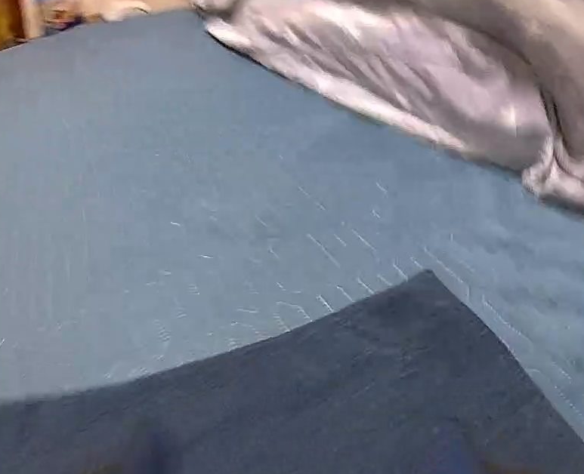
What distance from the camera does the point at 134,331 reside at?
271 millimetres

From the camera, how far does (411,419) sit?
192mm

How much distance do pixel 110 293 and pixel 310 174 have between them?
22.7cm

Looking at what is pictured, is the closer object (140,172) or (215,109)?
(140,172)

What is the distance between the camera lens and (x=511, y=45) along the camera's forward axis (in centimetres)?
43.1

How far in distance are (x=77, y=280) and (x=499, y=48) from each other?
0.461 metres

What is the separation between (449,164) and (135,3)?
189.3cm

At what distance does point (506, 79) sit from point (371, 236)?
25.2cm

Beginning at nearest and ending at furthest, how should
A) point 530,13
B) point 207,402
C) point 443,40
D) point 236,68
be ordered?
point 207,402, point 530,13, point 443,40, point 236,68

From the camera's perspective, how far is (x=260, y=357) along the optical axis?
222mm

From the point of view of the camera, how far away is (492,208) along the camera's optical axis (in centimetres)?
42.3

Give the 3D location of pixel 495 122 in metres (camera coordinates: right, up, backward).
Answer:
(0.213, 0.128, -0.459)

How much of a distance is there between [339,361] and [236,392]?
5.2 cm

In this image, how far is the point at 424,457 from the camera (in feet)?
0.583

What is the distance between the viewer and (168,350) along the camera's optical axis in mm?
260

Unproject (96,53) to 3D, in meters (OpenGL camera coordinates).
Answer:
(-0.432, 0.423, -0.933)

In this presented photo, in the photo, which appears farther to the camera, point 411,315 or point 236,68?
point 236,68

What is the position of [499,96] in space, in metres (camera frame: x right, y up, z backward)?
(0.217, 0.157, -0.453)

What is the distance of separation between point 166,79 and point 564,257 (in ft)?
2.061

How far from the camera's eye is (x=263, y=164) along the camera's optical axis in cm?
46.4

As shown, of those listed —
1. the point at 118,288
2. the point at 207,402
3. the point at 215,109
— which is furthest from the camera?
the point at 215,109

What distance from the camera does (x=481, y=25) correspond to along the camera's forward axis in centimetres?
44.2

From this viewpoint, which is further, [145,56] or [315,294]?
[145,56]
